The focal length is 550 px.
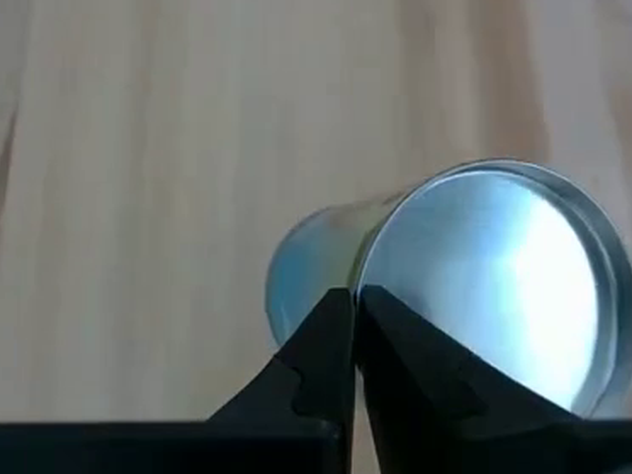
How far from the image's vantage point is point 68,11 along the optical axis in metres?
0.28

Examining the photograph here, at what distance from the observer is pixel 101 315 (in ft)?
0.82

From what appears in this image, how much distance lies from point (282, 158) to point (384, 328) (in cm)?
19.2

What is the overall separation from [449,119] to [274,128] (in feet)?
0.38

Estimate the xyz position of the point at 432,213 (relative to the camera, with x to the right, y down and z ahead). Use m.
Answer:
(0.026, -0.005, 0.124)

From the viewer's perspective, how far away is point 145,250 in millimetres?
262

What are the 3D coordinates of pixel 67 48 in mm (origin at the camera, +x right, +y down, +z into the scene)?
(-130, -98, 279)

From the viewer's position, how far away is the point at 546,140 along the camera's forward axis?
32.8 cm

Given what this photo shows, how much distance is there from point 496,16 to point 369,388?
0.32 m

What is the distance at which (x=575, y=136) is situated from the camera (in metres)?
0.33

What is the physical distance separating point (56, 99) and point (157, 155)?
0.194ft

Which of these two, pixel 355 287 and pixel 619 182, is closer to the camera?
pixel 355 287

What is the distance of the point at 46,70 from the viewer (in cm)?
27.4

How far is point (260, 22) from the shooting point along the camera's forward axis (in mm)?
286

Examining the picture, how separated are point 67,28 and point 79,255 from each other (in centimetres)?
12.4

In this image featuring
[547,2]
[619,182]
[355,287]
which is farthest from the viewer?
[547,2]

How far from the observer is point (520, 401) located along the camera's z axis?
0.207ft

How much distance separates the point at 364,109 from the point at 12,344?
20.0 cm

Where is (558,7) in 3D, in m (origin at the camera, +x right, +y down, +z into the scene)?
(0.156, -0.148, 0.351)

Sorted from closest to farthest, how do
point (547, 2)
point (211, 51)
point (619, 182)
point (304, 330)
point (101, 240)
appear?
1. point (304, 330)
2. point (101, 240)
3. point (211, 51)
4. point (619, 182)
5. point (547, 2)

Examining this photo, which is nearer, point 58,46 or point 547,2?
point 58,46

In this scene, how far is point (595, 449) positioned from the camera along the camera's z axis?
0.04 metres

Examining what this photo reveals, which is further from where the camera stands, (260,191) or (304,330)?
(260,191)
